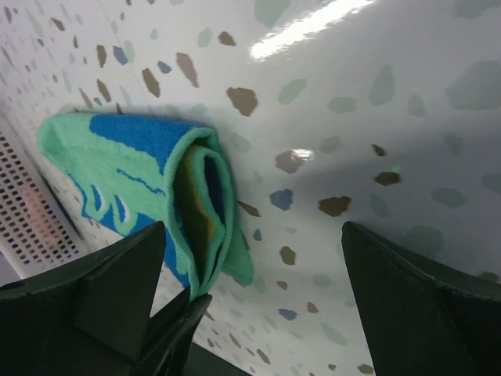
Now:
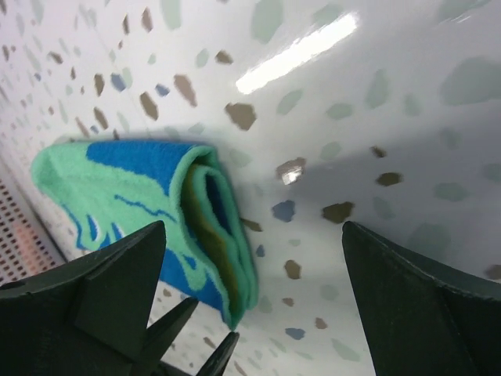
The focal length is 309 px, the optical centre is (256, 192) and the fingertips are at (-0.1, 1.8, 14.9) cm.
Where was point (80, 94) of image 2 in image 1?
[83, 64]
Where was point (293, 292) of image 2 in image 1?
[287, 276]
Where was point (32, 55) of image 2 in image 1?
[34, 19]
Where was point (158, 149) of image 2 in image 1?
[158, 127]
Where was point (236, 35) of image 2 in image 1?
[240, 16]
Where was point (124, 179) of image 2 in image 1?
[126, 155]
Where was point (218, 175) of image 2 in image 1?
[217, 158]
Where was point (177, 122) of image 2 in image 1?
[178, 101]
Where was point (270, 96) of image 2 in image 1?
[272, 83]
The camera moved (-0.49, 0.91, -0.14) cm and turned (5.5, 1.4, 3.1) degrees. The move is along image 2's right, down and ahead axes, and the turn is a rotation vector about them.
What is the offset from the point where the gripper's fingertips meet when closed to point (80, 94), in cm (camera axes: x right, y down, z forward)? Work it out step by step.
Match in image 1: (83, 64)
Lens distortion: small
Corrected for the turn = (83, 64) rotated by (-5.5, -1.4, -3.1) degrees = (73, 105)
Parallax in y = 105 - 94 = 11 px
Pixels from centre = 105 - 192 = -87 px
Depth = (focal length × move down - pixels from centre × move ahead) / parallax = (309 × 0.91 - (-87) × (-0.14)) / 11 = (281.19 - 12.18) / 11 = 269.01 / 11 = 24.5 cm
Right of the camera ≈ -14.2 cm
Down from the camera ≈ -7.9 cm
Offset = (right, down, depth) - fingertips = (-14.2, -7.9, 24.5) - (-0.1, 1.8, 14.9) = (-14.1, -9.7, 9.6) cm
Between the fingers? no
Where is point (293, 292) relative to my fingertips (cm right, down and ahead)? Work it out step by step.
Match in image 1: (287, 276)
Lens distortion: small
Corrected for the turn = (287, 276) rotated by (-5.5, -1.4, -3.1) degrees = (286, 307)
Parallax in y = 307 - 292 = 15 px
Pixels from centre = 307 - 192 = 115 px
Depth = (focal length × move down - pixels from centre × move ahead) / parallax = (309 × 0.91 - 115 × (-0.14)) / 15 = (281.19 - (-16.1)) / 15 = 297.29 / 15 = 19.8 cm
Right of the camera = (x - centre x) × depth / focal length = (293 - 256) × 19.8 / 309 = 2.4 cm
Down from the camera = (y - centre y) × depth / focal length = (292 - 192) × 19.8 / 309 = 6.4 cm
Offset = (right, down, depth) - fingertips = (2.4, 6.4, 19.8) - (-0.1, 1.8, 14.9) = (2.5, 4.6, 4.9) cm
Between the fingers? no
